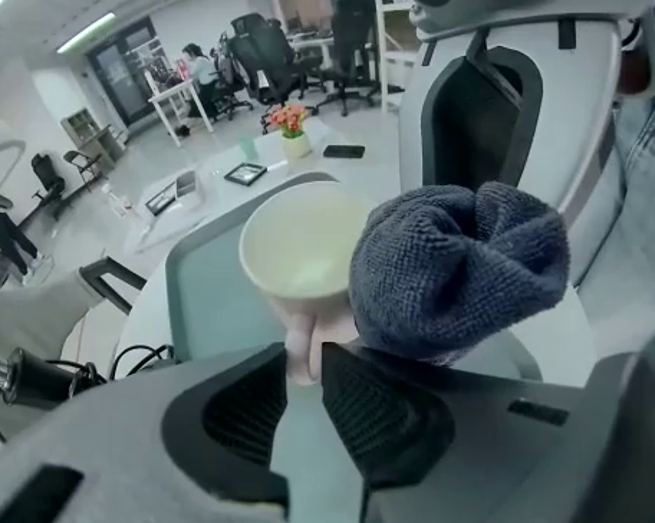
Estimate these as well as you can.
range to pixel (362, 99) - 2.3 m
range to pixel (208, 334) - 0.2 m
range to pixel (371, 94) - 2.2 m
